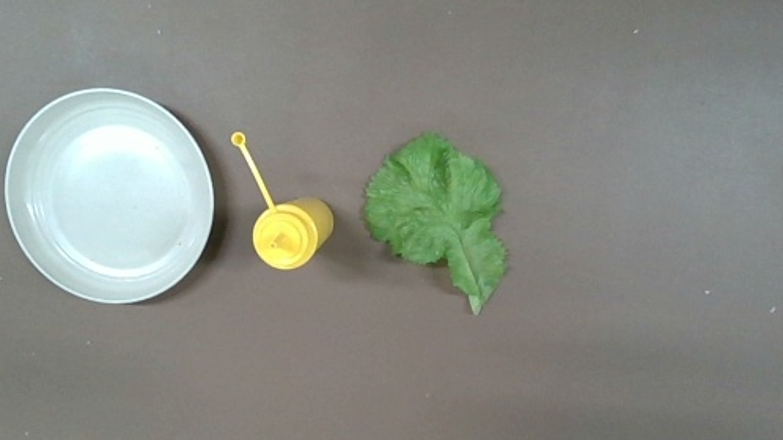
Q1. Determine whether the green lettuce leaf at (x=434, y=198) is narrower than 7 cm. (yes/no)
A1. No

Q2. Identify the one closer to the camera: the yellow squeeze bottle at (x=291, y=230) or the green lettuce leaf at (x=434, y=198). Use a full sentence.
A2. The yellow squeeze bottle at (x=291, y=230) and the green lettuce leaf at (x=434, y=198) differ in depth, and the closer of them is the yellow squeeze bottle.

